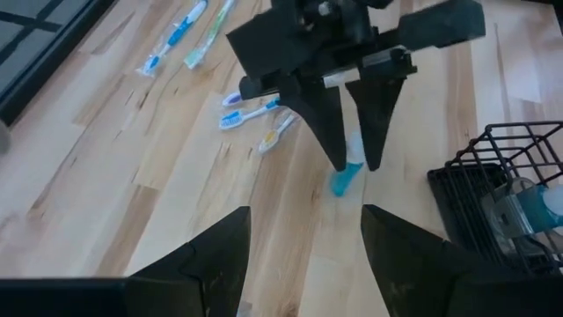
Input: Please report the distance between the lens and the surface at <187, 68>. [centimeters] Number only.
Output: 40.5
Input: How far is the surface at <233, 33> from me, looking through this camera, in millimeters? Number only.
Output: 162
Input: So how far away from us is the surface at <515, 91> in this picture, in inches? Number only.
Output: 15.4
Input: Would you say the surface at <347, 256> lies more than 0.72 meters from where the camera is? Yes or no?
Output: no
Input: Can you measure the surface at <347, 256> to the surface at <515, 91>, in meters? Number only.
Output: 0.339
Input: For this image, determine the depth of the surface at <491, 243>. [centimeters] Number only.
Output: 28.2
